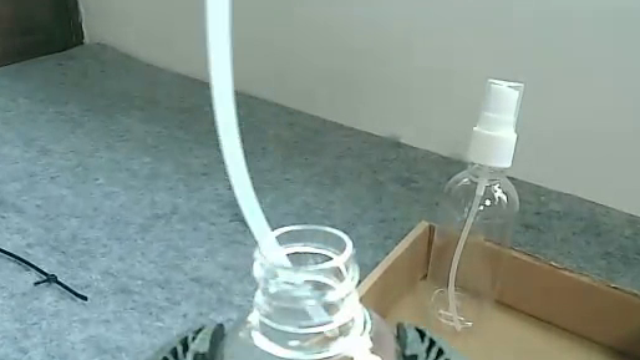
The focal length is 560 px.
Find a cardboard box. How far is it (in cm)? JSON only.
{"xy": [578, 356], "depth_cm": 32.1}
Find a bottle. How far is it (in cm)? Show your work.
Position in the image: (478, 208)
Endpoints: (444, 195), (516, 214)
Apparent span = √((516 − 444)² + (214 − 195)²) = 74 px
Real span ≈ 3.9 cm
Depth = focal length × real span / apparent span = 560 × 3.9 / 74 = 29.5 cm
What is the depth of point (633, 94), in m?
0.410
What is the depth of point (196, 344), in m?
0.111
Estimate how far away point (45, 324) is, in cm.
32.9
